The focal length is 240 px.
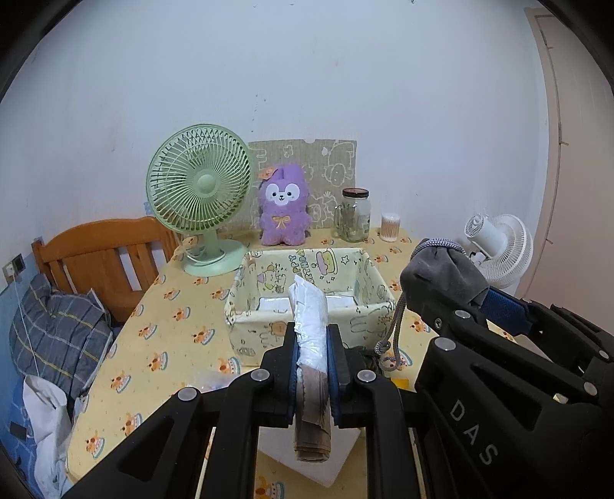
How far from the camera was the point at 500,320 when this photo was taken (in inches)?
3.81

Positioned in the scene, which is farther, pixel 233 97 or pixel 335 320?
pixel 233 97

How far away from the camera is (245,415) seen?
0.180ft

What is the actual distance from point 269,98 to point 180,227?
435 mm

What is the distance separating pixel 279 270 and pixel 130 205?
0.629 m

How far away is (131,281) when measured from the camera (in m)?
0.726

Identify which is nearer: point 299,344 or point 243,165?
point 299,344

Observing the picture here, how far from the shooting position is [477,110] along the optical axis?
56.3 cm

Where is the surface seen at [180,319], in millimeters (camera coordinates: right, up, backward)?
(-229, -92, -369)

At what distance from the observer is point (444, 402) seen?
47 mm

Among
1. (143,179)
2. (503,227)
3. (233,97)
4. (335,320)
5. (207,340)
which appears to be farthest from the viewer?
(503,227)

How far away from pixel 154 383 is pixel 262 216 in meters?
0.480

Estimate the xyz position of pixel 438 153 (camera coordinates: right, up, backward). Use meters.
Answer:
(0.437, 0.389, -0.648)

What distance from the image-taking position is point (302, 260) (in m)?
0.378

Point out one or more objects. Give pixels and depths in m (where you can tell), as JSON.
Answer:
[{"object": "wooden headboard", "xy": [100, 257]}, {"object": "glass jar", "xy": [355, 215]}, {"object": "cotton swab tub", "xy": [390, 227], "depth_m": 0.631}, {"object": "green desk fan", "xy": [200, 188], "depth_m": 0.367}, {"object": "yellow cartoon fabric basket", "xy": [368, 319], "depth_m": 0.256}, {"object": "purple plush toy", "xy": [284, 207], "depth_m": 0.592}]

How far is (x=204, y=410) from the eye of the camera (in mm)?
61

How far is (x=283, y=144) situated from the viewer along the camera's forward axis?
60.2 centimetres

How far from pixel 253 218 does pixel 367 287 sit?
47.8 centimetres
